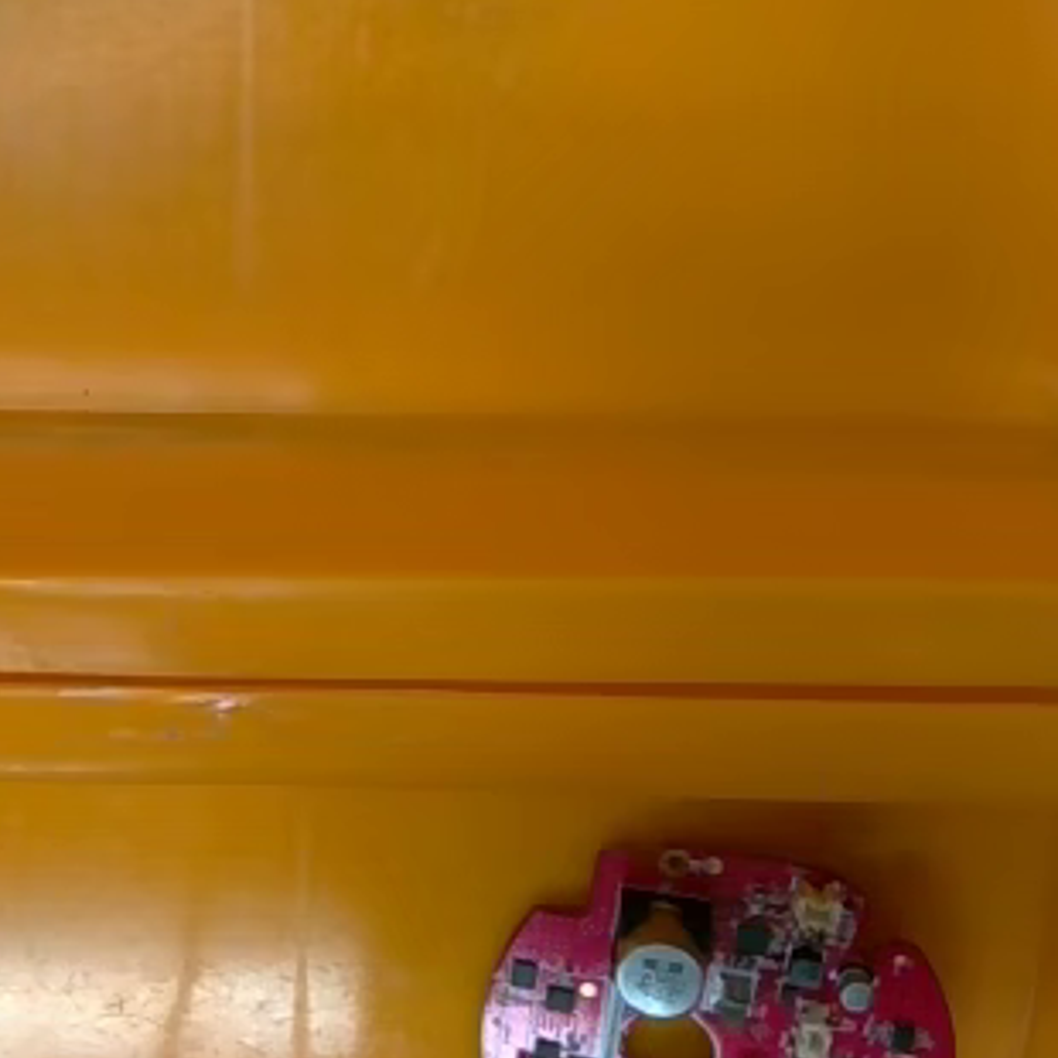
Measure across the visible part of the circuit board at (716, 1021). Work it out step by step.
Physical size ≈ 8.9 cm
Edges: (486, 1057), (939, 988)
Apparent size = √((939 - 486)² + (1057 - 988)²) = 458 px
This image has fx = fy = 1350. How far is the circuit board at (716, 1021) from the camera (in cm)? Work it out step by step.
Depth = focal length · physical size / apparent size = 1350 · 8.9 / 458 = 26.2 cm
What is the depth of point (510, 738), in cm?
18.2
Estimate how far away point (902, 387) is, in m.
0.232
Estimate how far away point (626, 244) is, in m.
0.226
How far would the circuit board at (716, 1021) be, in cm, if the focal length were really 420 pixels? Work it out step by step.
Depth = focal length · physical size / apparent size = 420 · 8.9 / 458 = 8.2 cm
